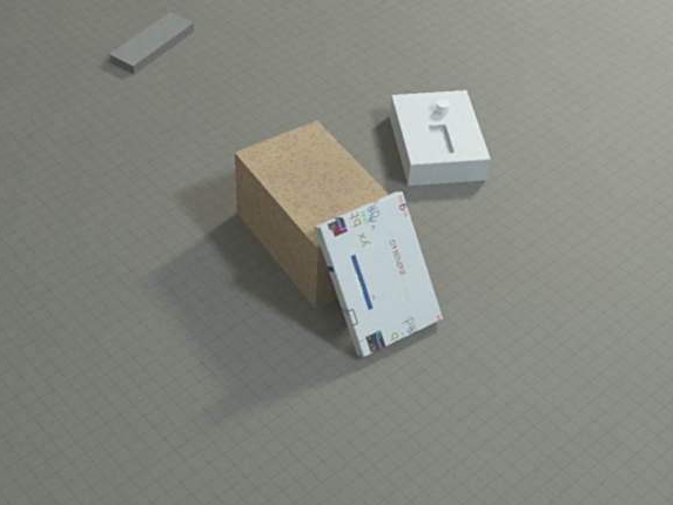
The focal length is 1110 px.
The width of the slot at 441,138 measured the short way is 1.3 cm.
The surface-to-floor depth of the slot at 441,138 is 0.4 cm.
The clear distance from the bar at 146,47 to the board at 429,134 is 18.0 cm.
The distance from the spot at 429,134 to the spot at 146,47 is 23.5 cm.
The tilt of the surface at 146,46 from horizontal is 0°.
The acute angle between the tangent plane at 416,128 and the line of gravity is 90°.
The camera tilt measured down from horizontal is 46°.
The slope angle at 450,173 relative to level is 90°.
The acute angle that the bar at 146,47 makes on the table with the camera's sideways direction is 55°.
